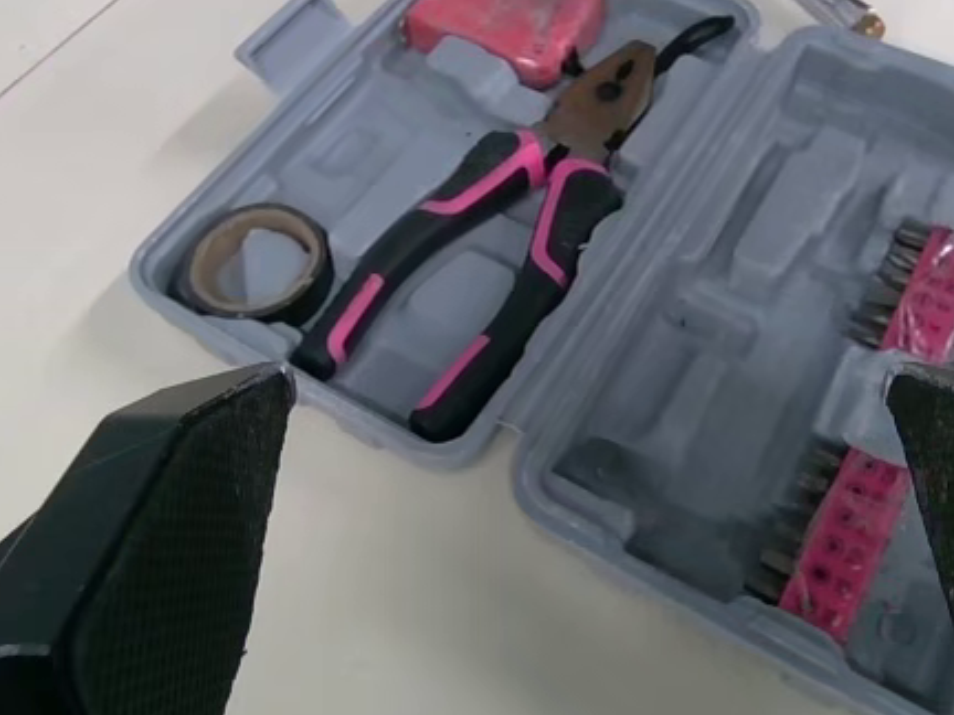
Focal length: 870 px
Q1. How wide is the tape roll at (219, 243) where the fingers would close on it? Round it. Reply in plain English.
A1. The span of the tape roll at (219, 243) from edge to edge is 5 cm.

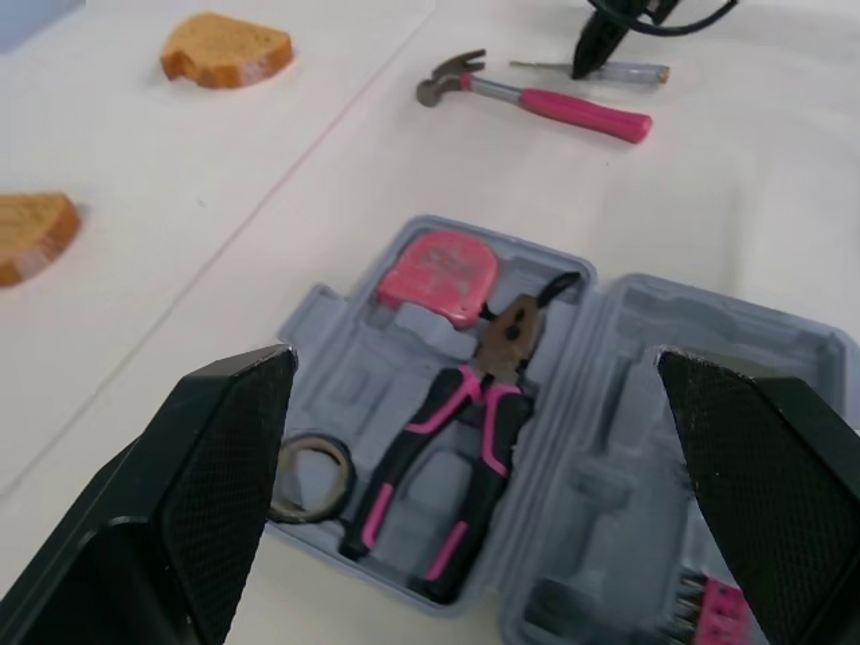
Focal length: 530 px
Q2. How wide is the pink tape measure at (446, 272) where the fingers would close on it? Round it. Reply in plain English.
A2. The span of the pink tape measure at (446, 272) from edge to edge is 6 cm.

